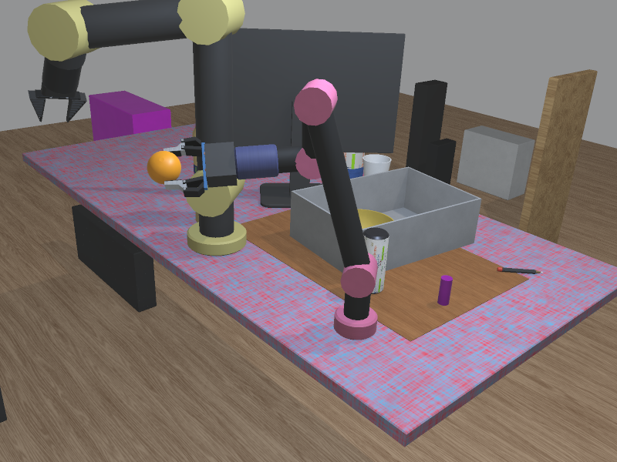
Which sits in front relative to the camera, the monitor seen at (301,61) or the cylinder seen at (445,290)?
the cylinder
Which sits in front relative to the camera, the pencil seen at (517,270) or point (334,209)?
point (334,209)
Which sits in front relative to the camera, point (99,41) or point (141,248)?
point (99,41)
Which sits in front relative to the camera, point (548,279) or point (339,85)?
point (548,279)
Which sits in front relative to the camera, point (359,172) or point (337,292)?
point (337,292)
Work out how far the pencil seen at (517,270) is from the monitor seen at (301,61). Answer in m.
0.75 meters
Say how far the cylinder seen at (445,290) is from point (548,279). Answer in m.
0.30 meters
